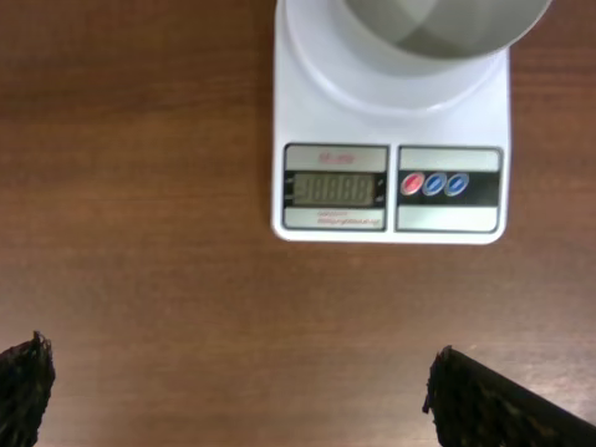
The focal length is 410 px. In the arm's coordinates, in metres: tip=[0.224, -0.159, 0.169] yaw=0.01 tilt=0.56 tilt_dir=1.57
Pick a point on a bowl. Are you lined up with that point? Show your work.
Bowl: pixel (428, 18)
Where the gripper would land: (242, 301)
Gap right in the image ≈ 0.112 m
Gap up in the image ≈ 0.177 m
Image right, in the arm's axes = (cos(yaw), sin(yaw)) = (cos(0.01), sin(0.01)) = (1.000, 0.010)
Image up, in the arm's axes = (-sin(yaw), cos(yaw)) = (-0.010, 1.000)
Move = gap right × image right + gap up × image up = 0.112 × (1.000, 0.010) + 0.177 × (-0.010, 1.000) = (0.110, 0.178) m
Goal = tip + move = (0.224, -0.159) + (0.110, 0.178) = (0.334, 0.019) m
Length of the move = √(0.110² + 0.178²) = 0.209 m
Lined up (within 0.02 m)? 0.209 ≥ 0.02, so no
